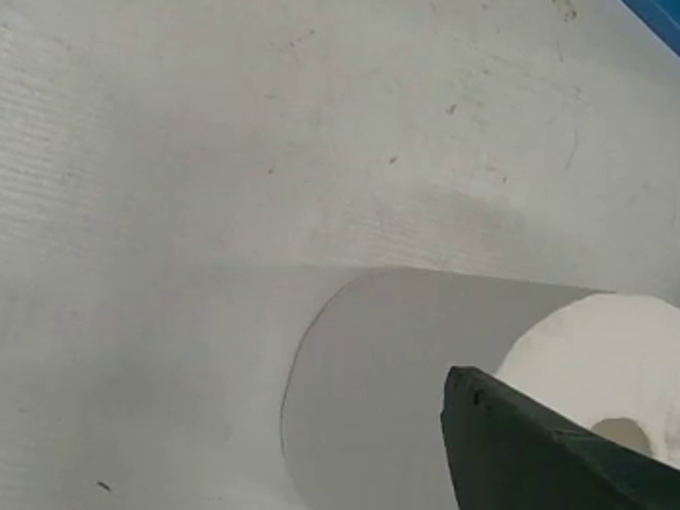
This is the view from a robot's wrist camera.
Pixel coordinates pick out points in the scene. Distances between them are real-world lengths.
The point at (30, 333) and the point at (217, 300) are 7 cm apart.
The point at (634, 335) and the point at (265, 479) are 14 cm apart.
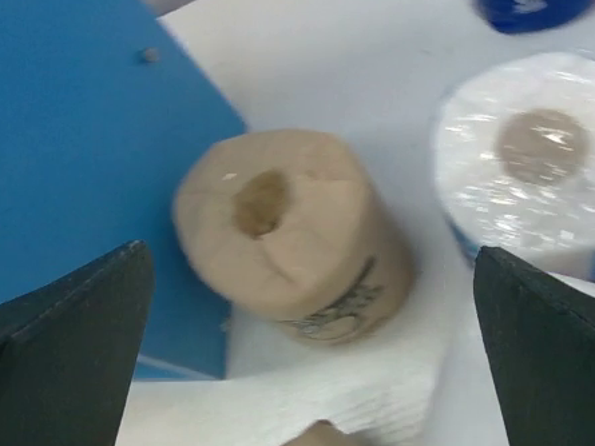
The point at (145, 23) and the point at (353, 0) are 21 cm apart.
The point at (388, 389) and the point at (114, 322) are 26 cm apart.
